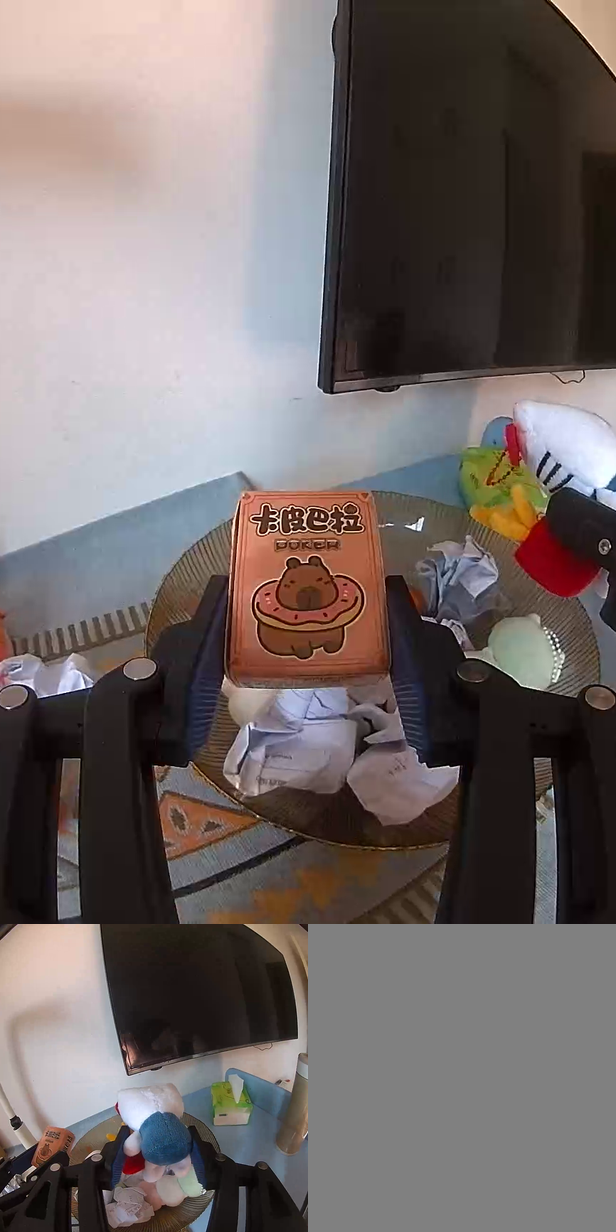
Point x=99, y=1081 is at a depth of 38.1 centimeters.
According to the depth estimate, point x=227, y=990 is 30.4 centimeters from the camera.
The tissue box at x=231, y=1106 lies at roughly 29.7 centimeters from the camera.
